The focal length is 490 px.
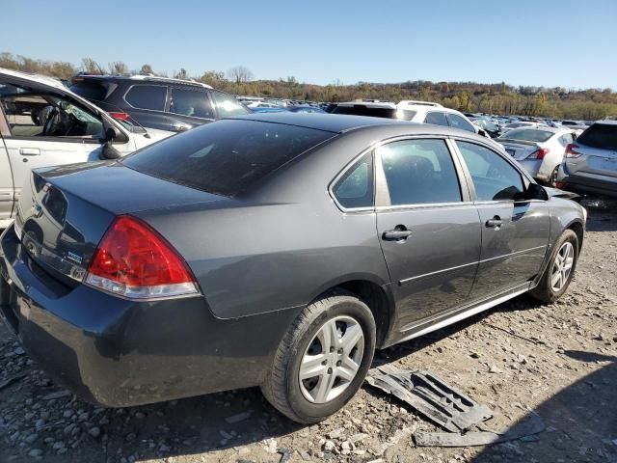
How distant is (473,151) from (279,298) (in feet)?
7.06

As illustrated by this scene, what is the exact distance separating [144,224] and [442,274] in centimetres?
188

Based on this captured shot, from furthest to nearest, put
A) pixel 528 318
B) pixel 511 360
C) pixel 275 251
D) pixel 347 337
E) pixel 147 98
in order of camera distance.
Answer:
1. pixel 147 98
2. pixel 528 318
3. pixel 511 360
4. pixel 347 337
5. pixel 275 251

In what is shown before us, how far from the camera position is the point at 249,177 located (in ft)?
8.17

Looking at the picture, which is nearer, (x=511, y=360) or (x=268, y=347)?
(x=268, y=347)

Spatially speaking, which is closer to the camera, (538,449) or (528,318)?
(538,449)

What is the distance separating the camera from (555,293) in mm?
4625

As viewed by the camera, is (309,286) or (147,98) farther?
(147,98)

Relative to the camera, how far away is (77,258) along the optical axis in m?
2.07

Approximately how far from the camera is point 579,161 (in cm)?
900

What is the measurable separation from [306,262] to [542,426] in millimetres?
1738

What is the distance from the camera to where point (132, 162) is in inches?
118

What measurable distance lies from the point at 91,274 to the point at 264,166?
101 centimetres

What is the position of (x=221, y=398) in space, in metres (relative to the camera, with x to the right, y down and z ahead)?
(-0.49, 0.94, 2.78)

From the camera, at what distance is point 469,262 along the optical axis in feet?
10.8

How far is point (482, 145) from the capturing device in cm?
371

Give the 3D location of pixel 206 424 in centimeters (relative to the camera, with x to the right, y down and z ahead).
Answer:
(-53, 100, 257)

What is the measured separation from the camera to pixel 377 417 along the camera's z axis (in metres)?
2.76

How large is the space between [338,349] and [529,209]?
7.17ft

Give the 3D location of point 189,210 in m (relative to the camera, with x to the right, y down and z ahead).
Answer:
(-0.51, -0.09, 2.13)

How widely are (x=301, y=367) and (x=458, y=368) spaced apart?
1.45 meters

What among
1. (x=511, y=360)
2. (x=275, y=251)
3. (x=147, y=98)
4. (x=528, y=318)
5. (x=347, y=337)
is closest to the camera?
(x=275, y=251)

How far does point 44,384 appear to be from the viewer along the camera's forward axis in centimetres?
275
